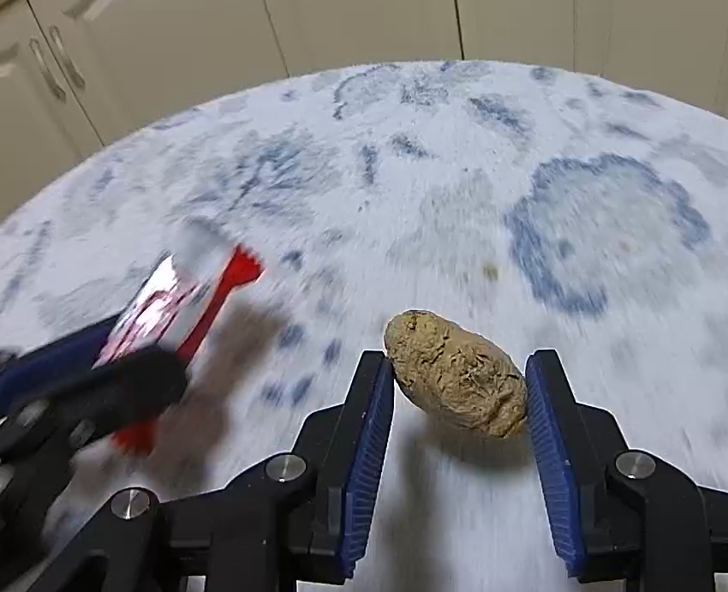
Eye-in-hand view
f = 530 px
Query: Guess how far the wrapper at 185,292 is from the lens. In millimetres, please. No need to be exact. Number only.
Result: 149
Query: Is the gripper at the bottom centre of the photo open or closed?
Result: It is partly open, with its jaws on either side of an object.
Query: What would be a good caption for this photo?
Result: A lumpy brown oval object and a red and silver wrapper are seen with robot grippers at a round table with a blue and white floral cloth.
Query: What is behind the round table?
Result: Cream-coloured cabinets
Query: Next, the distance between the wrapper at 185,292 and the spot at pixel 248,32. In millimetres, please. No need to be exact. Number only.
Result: 967
